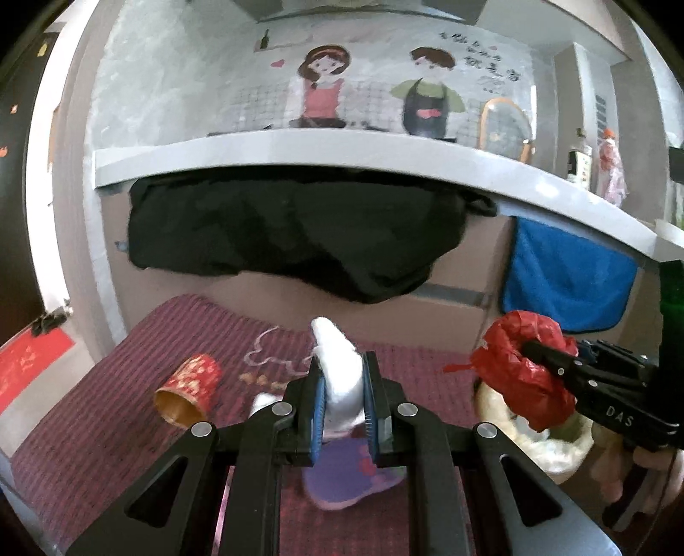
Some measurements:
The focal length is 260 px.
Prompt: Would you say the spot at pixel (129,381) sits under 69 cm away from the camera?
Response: Yes.

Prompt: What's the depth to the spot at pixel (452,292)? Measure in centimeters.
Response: Roughly 39.5 cm.

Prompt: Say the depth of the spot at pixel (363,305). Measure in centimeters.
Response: Roughly 42.9 cm.

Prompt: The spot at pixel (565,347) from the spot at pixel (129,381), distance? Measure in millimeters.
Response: Roughly 522 mm.

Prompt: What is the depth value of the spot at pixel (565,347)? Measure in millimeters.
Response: Roughly 150 mm.

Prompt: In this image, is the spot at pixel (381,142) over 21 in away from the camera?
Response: No.

